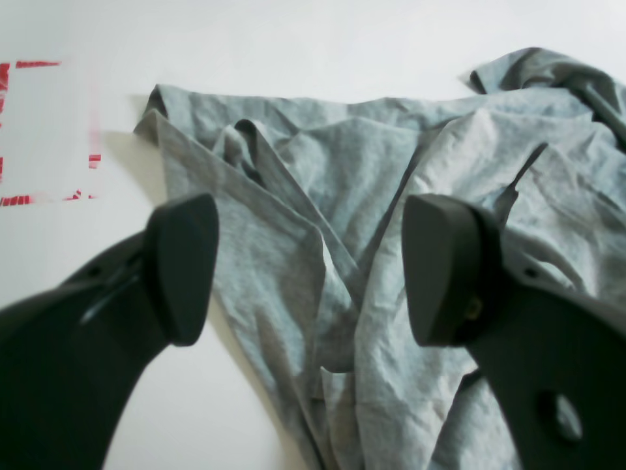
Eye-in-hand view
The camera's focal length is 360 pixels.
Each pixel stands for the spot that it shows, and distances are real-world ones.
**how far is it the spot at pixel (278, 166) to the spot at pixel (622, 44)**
554 millimeters

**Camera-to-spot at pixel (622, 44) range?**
496 millimeters

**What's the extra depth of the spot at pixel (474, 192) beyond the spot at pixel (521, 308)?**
270 millimeters

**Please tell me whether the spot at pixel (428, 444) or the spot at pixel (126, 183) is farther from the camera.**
the spot at pixel (126, 183)

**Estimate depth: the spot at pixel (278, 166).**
309 millimeters

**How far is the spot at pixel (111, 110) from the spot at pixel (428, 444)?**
379 millimeters

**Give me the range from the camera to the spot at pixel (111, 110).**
337 millimeters

